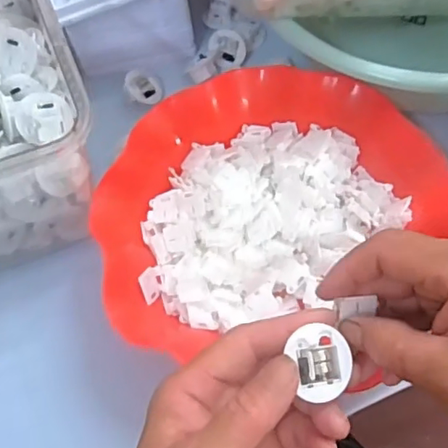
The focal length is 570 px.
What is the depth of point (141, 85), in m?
0.46
